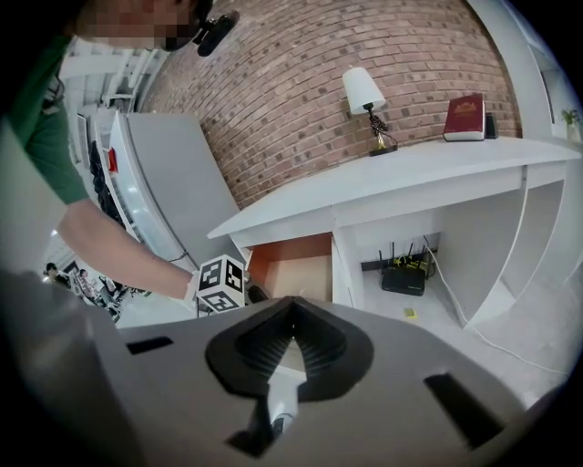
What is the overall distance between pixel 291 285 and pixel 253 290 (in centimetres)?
15.2

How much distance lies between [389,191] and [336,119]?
0.610m

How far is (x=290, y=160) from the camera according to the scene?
757 millimetres

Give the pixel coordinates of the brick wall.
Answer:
(291, 83)

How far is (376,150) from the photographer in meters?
0.482

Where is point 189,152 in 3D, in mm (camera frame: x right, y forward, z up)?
(-627, 656, 469)

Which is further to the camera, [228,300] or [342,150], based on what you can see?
[342,150]

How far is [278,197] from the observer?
1.472 ft

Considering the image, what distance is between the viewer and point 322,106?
55.5cm

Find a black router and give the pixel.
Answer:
(403, 275)

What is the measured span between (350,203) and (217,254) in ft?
2.505

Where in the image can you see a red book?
(469, 116)

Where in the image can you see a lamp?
(363, 96)

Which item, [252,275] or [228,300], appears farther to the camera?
[252,275]

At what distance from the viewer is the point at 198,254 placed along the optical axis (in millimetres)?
633

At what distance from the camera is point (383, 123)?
438mm

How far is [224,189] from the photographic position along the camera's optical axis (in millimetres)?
875

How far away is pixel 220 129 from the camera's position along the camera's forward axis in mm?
767

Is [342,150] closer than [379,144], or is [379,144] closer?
[379,144]

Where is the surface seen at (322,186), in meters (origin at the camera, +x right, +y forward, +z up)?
(0.070, 0.318, 0.104)

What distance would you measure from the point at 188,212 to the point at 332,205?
72.9 cm
